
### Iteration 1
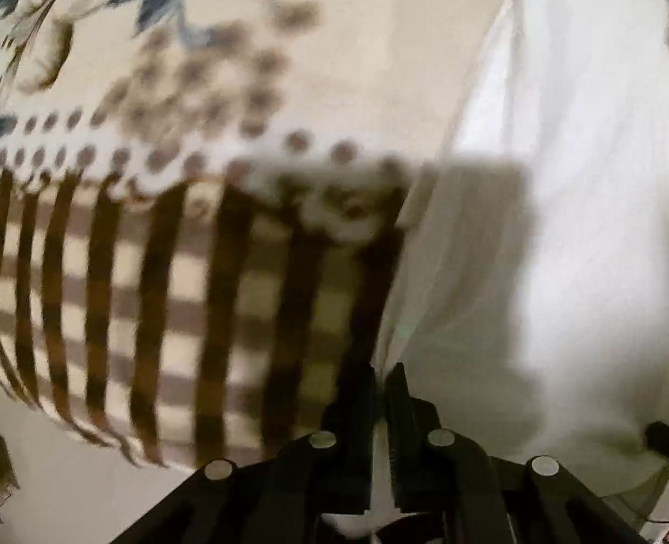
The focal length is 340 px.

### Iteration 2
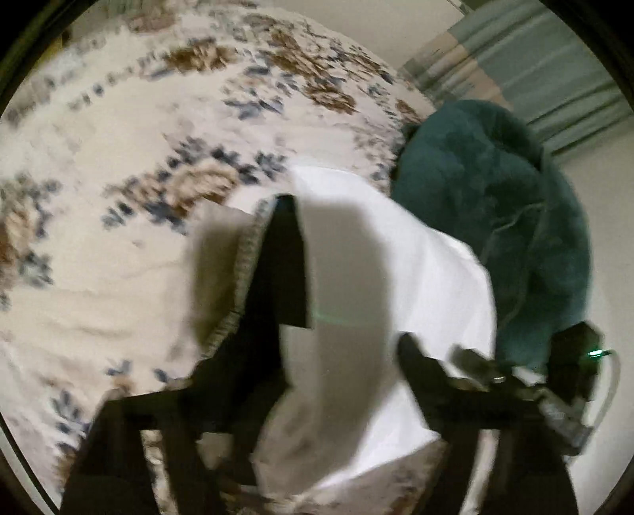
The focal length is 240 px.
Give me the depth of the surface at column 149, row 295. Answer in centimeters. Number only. 21.8
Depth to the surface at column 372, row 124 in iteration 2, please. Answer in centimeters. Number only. 47.8
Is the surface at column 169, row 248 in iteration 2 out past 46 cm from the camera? Nope
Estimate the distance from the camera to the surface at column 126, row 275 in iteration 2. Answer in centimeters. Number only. 20.7
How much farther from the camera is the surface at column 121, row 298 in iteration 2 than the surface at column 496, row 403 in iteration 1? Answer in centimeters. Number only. 8.7
